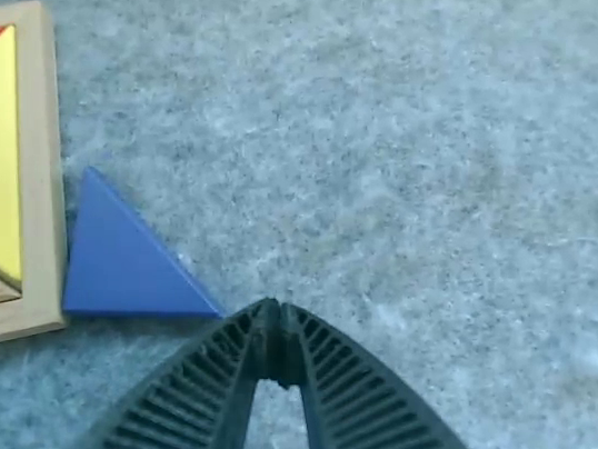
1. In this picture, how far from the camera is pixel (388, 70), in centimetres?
It's about 18.2 centimeters away.
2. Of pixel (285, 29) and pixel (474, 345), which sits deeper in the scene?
I'd go with pixel (285, 29).
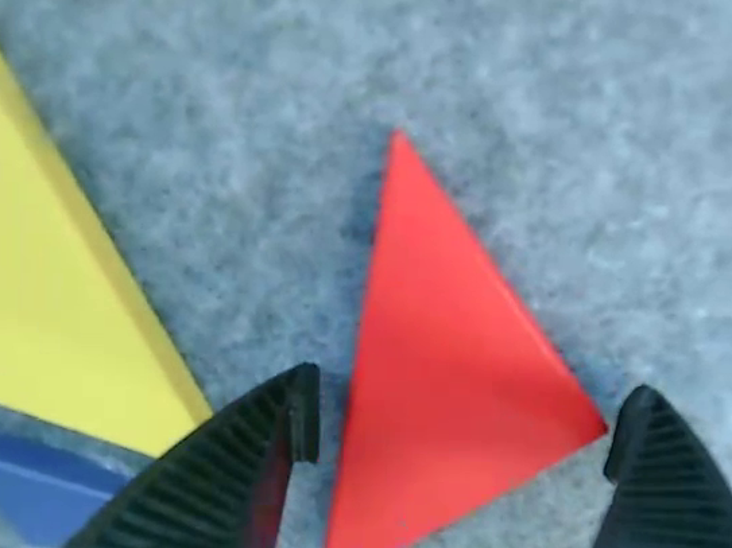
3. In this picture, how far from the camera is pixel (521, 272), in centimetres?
It's about 11.3 centimeters away.
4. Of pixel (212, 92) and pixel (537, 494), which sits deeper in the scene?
I'd go with pixel (537, 494).
